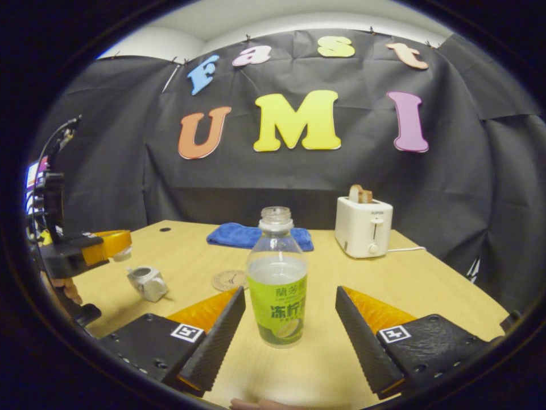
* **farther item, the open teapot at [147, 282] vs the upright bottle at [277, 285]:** open teapot
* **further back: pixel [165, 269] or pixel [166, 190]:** pixel [166, 190]
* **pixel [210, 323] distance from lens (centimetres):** 8
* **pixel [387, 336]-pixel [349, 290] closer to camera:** pixel [387, 336]
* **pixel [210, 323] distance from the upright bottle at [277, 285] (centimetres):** 7
